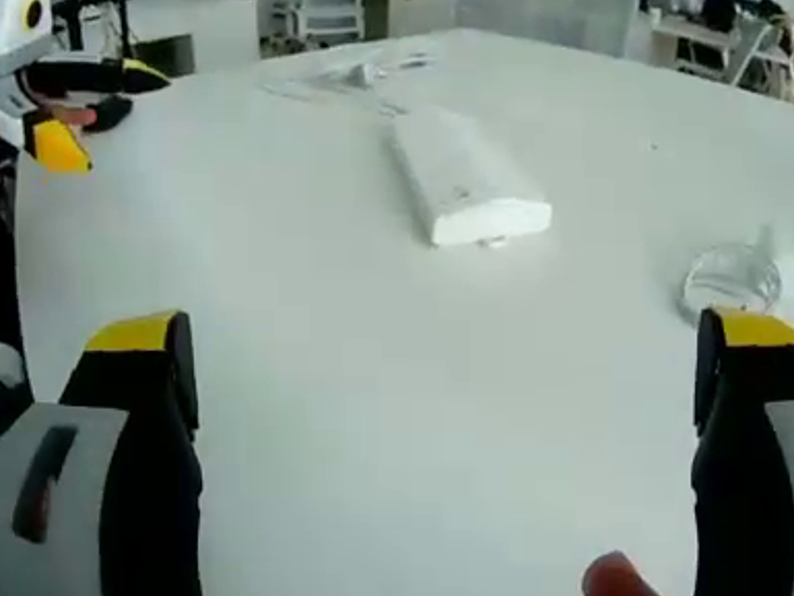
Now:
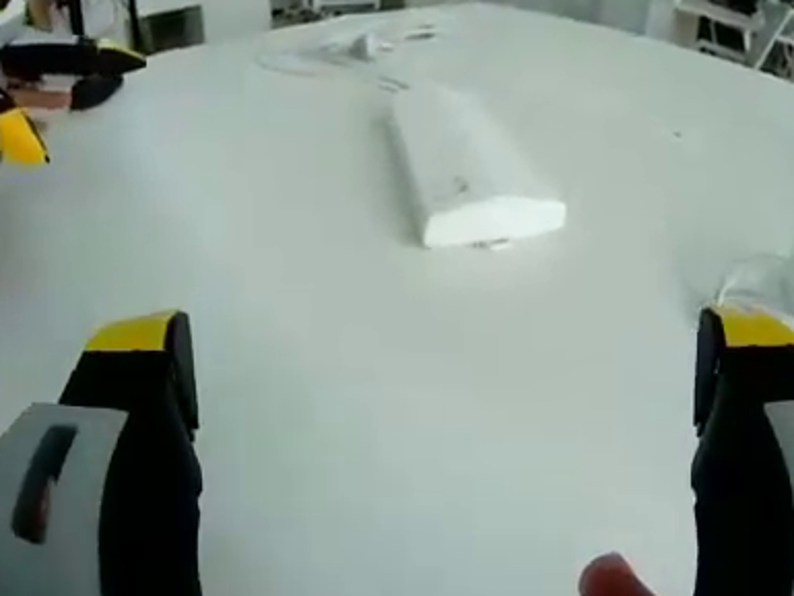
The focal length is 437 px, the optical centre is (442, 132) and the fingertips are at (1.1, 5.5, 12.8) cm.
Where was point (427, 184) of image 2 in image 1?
[432, 192]
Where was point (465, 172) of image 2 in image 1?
[465, 181]
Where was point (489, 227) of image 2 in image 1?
[488, 227]
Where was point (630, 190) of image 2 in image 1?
[610, 195]
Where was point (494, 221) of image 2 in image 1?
[492, 221]
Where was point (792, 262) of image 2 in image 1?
[759, 249]
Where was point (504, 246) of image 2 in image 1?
[502, 244]
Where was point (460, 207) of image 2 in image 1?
[463, 209]
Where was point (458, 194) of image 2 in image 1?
[460, 199]
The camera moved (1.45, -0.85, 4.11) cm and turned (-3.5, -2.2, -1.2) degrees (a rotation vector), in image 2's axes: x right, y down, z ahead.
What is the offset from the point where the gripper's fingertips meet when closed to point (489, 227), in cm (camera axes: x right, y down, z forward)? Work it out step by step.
In image 1: (488, 227)
Lens distortion: small
With the camera's turn undone = (488, 227) rotated by (3.5, 2.2, 1.2) degrees = (503, 201)
Parallax in y = 201 - 227 = -26 px
Pixels from centre = 201 - 132 = 69 px
Depth = (focal length * move down - pixels from centre * move ahead) / parallax = (437 * (-0.85) - 69 * 4.11) / (-26) = (-371.45 - 283.59) / (-26) = -655.04 / (-26) = 25.2 cm
Right of the camera ≈ 2.8 cm
Down from the camera ≈ 5.6 cm
Offset = (right, down, depth) - fingertips = (2.8, 5.6, 25.2) - (1.1, 5.5, 12.8) = (1.7, 0.1, 12.4) cm
If I closed now, would that point be between the fingertips? no
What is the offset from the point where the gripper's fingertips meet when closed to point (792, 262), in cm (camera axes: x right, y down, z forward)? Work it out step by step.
In image 1: (759, 249)
Lens distortion: too large to triangulate
Estimated depth ≈ 19.6 cm
Right of the camera ≈ 21.7 cm
Down from the camera ≈ 8.1 cm
Offset = (right, down, depth) - fingertips = (21.7, 8.1, 19.6) - (1.1, 5.5, 12.8) = (20.6, 2.6, 6.8) cm
If I closed now, would that point be between the fingertips? no
